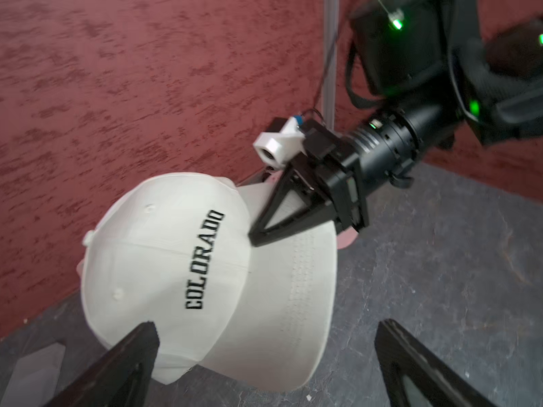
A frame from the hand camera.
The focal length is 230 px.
[request] Quick one: depth of the counter at (454, 281)?
[reply] It's about 441 mm away.
[request] what depth is pixel (164, 20) at
[reply] Depth: 455 mm.
[request] How far does the camera sit from pixel (180, 249)?
[reply] About 182 mm from the camera.
[request] What's the z-distance of pixel (123, 342) from the camera?
[reply] Looks like 79 mm.
